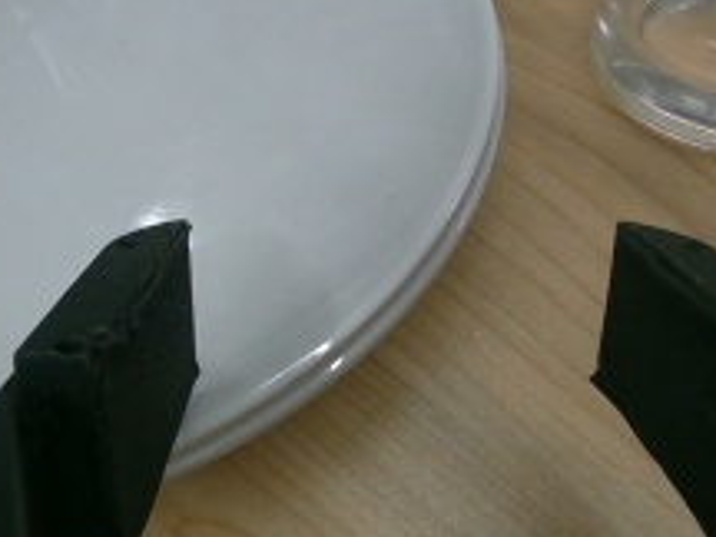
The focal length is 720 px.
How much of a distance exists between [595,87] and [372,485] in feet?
0.367

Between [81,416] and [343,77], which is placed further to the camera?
[343,77]

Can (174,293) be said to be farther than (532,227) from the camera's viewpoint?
No

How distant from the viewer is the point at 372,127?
14.3 centimetres

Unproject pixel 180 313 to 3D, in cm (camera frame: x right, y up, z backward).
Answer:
(-2.0, -0.5, -8.2)

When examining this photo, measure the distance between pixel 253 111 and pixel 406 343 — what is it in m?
0.062

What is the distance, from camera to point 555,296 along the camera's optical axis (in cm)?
14.7

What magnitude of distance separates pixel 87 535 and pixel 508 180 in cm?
12.2

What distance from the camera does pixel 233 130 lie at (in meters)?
0.158

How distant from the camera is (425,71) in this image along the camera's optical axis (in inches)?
5.72

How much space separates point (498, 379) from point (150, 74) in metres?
0.107

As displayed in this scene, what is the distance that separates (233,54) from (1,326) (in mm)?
84

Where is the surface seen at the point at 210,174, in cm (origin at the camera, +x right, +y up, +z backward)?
(-3.1, 2.0, -15.1)

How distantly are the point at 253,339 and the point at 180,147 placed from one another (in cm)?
6.5

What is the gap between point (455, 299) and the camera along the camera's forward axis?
148 millimetres

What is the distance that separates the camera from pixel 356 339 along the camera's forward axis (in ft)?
0.339

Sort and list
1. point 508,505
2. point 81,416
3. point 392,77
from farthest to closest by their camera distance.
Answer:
point 392,77
point 508,505
point 81,416

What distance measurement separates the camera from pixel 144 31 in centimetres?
17.6

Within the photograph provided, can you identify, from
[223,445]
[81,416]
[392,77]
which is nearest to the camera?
[81,416]

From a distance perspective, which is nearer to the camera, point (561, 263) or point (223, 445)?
point (223, 445)

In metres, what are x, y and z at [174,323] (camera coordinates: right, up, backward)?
(-0.020, -0.006, -0.080)

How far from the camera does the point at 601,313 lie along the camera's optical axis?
0.145 metres

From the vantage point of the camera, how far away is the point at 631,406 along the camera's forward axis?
0.294 ft
